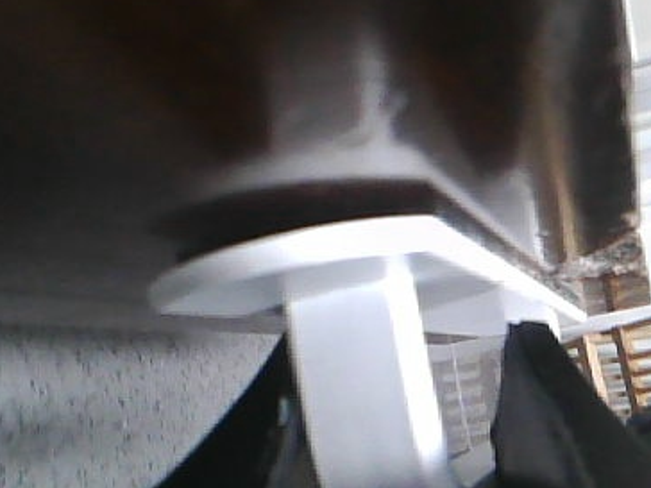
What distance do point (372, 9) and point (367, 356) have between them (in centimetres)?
4.3

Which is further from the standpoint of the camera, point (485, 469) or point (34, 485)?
point (34, 485)

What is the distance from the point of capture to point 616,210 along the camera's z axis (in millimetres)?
152

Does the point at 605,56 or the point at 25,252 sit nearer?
the point at 605,56

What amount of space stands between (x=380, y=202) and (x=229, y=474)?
0.107ft

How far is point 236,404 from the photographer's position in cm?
9.5

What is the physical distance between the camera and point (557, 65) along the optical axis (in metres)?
0.076

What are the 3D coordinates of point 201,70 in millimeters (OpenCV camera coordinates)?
(-9, -13, 65)

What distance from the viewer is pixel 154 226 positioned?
0.314ft

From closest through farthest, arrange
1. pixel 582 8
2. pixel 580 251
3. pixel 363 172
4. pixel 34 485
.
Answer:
pixel 582 8, pixel 363 172, pixel 580 251, pixel 34 485

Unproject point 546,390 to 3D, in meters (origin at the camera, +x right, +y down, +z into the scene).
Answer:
(0.024, 0.016, 0.095)

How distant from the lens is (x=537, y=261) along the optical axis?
0.537ft

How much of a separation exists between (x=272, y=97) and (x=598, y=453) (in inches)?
1.78

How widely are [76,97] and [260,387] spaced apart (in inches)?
1.63

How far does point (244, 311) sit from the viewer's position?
103 millimetres

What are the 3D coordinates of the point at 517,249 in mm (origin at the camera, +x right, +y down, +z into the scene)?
(31, 1, 140)

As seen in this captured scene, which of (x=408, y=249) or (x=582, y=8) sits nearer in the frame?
(x=582, y=8)

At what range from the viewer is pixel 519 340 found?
108mm

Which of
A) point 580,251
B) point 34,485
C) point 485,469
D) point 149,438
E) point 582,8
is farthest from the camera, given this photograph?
point 149,438

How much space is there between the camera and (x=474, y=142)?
88 mm

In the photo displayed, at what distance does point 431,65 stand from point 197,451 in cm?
4.2

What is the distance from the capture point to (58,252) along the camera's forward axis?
10.2 centimetres
